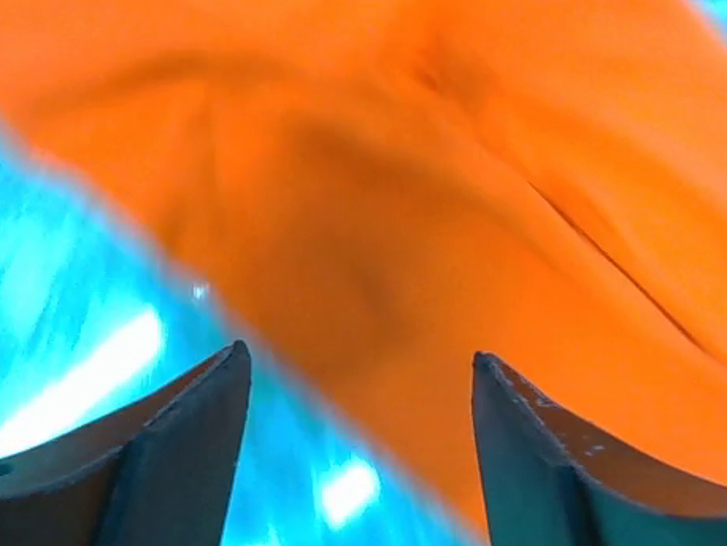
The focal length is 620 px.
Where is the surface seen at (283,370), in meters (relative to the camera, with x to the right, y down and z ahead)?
(-0.027, 0.034, 0.215)

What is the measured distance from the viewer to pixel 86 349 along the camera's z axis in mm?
203

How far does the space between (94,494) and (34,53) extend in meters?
0.173

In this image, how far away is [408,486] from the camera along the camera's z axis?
0.734ft

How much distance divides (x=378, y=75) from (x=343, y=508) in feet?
0.505

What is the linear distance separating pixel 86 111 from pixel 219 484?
13.5 cm

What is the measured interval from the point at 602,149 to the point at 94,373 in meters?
0.197

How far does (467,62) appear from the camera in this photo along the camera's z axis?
0.741 ft

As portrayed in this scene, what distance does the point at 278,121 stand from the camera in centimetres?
21.3

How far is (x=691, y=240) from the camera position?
0.781ft

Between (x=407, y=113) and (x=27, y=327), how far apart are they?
14.5 cm

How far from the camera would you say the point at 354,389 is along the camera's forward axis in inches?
8.58

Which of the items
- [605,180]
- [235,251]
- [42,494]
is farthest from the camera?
[605,180]

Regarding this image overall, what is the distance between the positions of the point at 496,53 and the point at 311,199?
0.286ft

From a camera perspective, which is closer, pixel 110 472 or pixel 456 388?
pixel 110 472

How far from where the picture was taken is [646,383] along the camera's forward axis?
0.234 m

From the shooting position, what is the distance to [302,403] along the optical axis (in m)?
0.216

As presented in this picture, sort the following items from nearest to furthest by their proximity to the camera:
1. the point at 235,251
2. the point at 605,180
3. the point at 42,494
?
the point at 42,494
the point at 235,251
the point at 605,180

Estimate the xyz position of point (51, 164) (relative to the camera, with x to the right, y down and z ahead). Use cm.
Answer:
(-9.9, -3.4, 20.0)

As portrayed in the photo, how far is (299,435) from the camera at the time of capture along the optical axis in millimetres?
216

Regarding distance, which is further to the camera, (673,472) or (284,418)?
(284,418)

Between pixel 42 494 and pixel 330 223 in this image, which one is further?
pixel 330 223

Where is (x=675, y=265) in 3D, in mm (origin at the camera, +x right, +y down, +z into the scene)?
(121, -3, 236)
